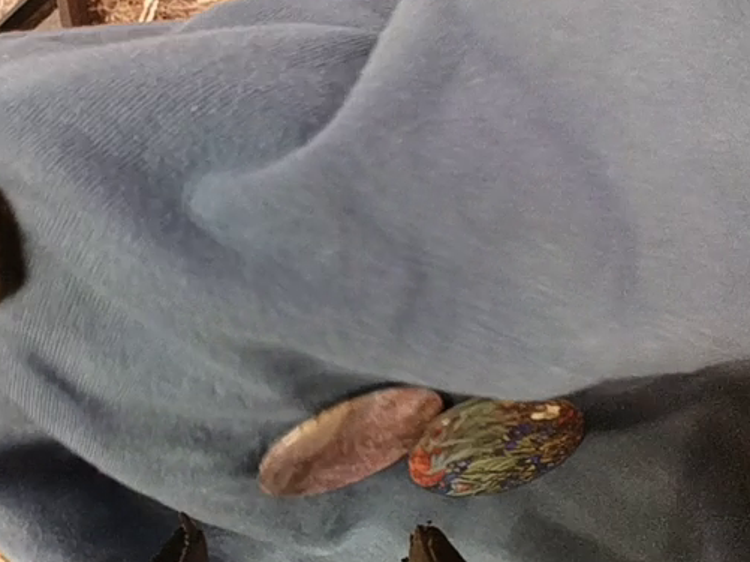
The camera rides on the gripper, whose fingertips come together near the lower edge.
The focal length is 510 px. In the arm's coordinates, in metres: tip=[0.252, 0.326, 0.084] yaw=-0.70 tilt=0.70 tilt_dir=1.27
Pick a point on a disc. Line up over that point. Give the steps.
Disc: at (487, 447)
Where the gripper would land: (362, 501)
Offset right in the image ≈ 0.035 m
Offset up in the image ≈ 0.018 m
Image right, in the arm's axes = (cos(yaw), sin(yaw)) = (cos(-0.70), sin(-0.70)) = (0.765, -0.644)
Image up, in the arm's axes = (-sin(yaw), cos(yaw)) = (0.644, 0.765)
Move = offset right × image right + offset up × image up = 0.035 × (0.765, -0.644) + 0.018 × (0.644, 0.765) = (0.038, -0.009) m
Goal = tip + move = (0.252, 0.326) + (0.038, -0.009) = (0.290, 0.317) m
Length of the move = √(0.038² + (-0.009)²) = 0.039 m
Lined up to begin with (within 0.02 m)? 0.039 ≥ 0.02, so no
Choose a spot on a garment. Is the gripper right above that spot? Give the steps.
Garment: at (310, 168)
Where the gripper would land: (362, 501)
Offset right in the image ≈ 0.015 m (measured parallel to the ground, though from here the point appears left of the landing spot)
Offset up in the image ≈ 0.056 m
Image right, in the arm's axes = (cos(yaw), sin(yaw)) = (cos(-0.70), sin(-0.70)) = (0.765, -0.644)
Image up, in the arm's axes = (-sin(yaw), cos(yaw)) = (0.644, 0.765)
Move = offset right × image right + offset up × image up = 0.015 × (0.765, -0.644) + 0.056 × (0.644, 0.765) = (0.048, 0.033) m
Goal = tip + move = (0.252, 0.326) + (0.048, 0.033) = (0.300, 0.359) m
Length of the move = √(0.048² + 0.033²) = 0.058 m
Lined up (within 0.02 m)? 0.058 ≥ 0.02, so no
